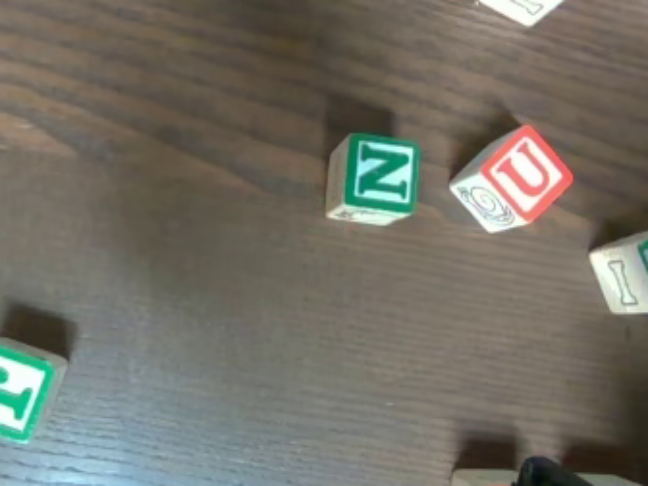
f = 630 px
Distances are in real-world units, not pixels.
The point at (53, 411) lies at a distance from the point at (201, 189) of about 11.0 cm.
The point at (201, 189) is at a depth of 26.3 cm.
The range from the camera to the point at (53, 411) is 23.8 cm.
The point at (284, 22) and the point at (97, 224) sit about 12.1 cm from each other.
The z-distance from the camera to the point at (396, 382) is 27.3 cm.
